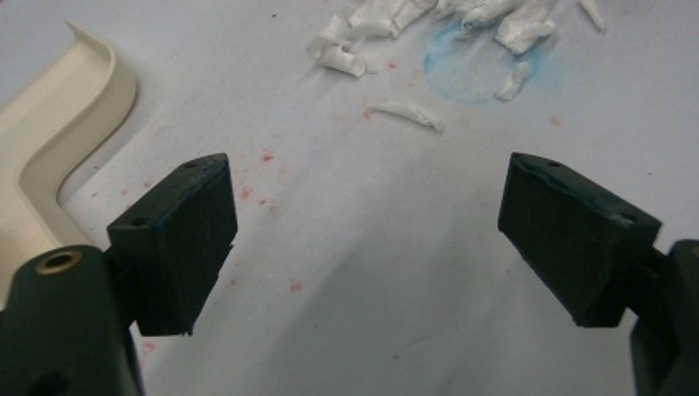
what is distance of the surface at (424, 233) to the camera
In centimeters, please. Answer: 12.2 cm
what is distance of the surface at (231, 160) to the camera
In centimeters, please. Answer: 15.6 cm
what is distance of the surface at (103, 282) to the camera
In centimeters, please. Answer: 6.2 cm
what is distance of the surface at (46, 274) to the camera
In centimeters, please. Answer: 6.4 cm
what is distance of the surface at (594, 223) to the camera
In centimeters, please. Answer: 6.9 cm
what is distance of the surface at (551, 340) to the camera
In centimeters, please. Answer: 9.9 cm
